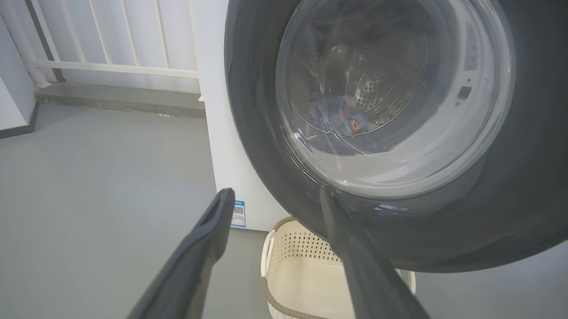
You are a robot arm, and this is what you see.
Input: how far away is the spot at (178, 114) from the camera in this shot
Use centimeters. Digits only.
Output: 121.3
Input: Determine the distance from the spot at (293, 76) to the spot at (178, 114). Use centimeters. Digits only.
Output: 101.6
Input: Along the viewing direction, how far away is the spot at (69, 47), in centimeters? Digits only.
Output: 111.1
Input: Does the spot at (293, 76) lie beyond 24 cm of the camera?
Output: yes
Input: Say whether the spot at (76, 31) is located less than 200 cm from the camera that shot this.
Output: yes
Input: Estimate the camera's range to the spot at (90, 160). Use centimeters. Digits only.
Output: 86.0
